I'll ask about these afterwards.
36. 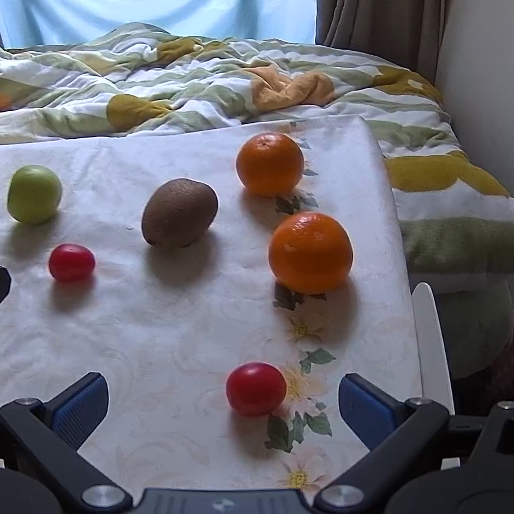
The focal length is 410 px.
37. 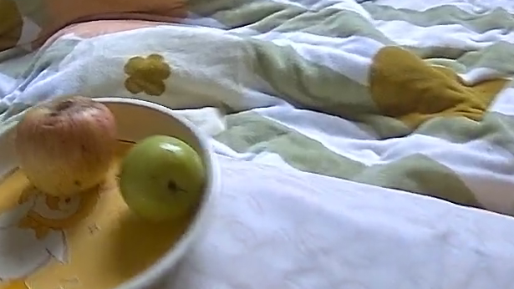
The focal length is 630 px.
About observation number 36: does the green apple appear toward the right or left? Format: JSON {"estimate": "left"}
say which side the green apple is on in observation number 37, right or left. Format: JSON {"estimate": "left"}
